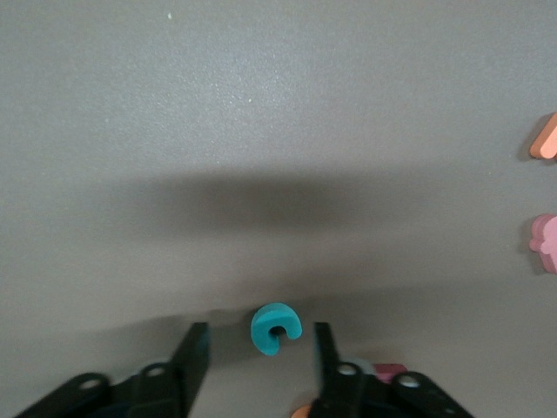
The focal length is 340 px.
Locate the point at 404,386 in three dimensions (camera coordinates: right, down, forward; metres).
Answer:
(0.038, 0.054, 0.104)

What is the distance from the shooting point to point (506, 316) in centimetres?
18.3

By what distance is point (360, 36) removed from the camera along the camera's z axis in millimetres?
151

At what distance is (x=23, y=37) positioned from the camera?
0.140 m

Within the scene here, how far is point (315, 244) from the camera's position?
16.7 cm

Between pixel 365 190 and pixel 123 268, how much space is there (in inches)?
4.83

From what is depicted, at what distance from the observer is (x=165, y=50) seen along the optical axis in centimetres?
14.6

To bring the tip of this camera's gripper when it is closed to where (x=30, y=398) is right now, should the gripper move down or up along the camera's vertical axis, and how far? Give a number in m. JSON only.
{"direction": "down", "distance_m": 0.032}

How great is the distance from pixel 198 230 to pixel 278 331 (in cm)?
6.6

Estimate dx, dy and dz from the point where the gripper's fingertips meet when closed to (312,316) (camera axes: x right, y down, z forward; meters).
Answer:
(0.027, -0.009, 0.010)

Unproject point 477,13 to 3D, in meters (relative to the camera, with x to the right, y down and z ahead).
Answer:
(0.090, -0.091, 0.153)

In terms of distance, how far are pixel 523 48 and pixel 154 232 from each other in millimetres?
195

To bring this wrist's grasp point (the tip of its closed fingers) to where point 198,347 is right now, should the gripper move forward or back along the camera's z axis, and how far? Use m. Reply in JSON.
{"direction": "back", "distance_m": 0.018}

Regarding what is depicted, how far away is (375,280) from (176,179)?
0.111 meters

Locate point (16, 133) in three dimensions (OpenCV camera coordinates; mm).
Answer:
(-117, -35, 147)

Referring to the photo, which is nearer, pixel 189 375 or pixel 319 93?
pixel 189 375

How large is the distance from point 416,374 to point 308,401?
95mm

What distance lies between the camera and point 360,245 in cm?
16.9

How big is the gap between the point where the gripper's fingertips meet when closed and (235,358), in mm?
22

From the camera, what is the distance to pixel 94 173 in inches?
6.01

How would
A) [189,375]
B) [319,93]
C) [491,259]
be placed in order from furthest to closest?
[491,259]
[319,93]
[189,375]

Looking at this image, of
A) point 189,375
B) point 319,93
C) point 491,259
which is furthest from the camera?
point 491,259

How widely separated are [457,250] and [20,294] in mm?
217

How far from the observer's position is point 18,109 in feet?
0.476

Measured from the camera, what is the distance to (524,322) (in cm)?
18.4

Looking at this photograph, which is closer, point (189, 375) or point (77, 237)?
point (189, 375)

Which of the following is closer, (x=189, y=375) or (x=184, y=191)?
(x=189, y=375)
